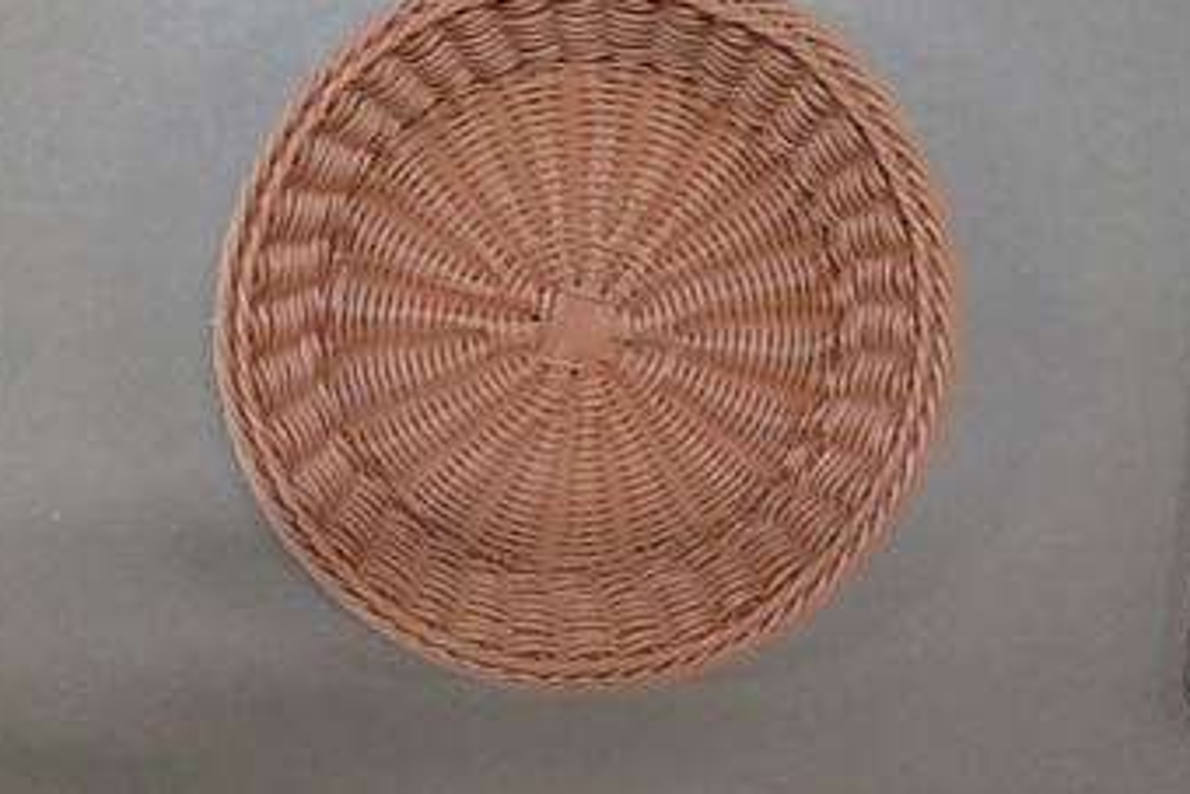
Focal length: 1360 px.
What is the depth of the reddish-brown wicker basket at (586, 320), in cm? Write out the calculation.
True span ≈ 29.1 cm
Opposite edges: (323, 582), (853, 53)
Span in pixels = √((853 - 323)² + (582 - 53)²) = 749 px
Distance = focal length · true span / span in pixels = 1360 · 29.1 / 749 = 52.8 cm
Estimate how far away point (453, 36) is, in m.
0.529
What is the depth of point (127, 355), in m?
0.585
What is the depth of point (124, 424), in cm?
59.1
